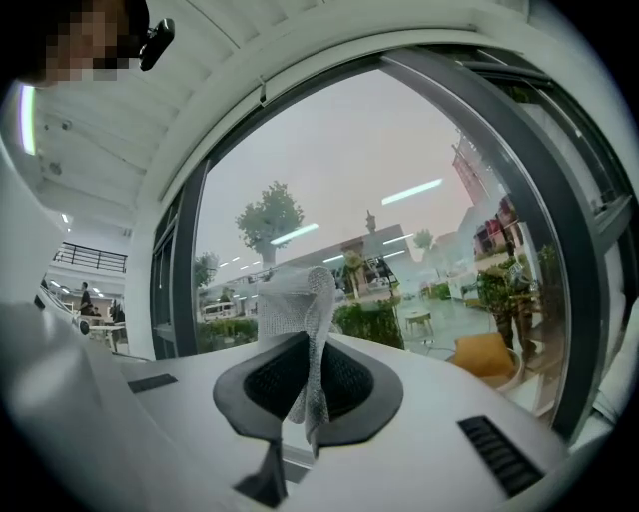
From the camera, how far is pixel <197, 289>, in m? Somewhere near 0.806 m.
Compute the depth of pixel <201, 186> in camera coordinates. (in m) I'd estimate 0.959 m.
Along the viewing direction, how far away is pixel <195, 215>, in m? It's roughly 0.886 m from the lens.
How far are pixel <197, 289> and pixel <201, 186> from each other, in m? The distance is about 0.801 m.
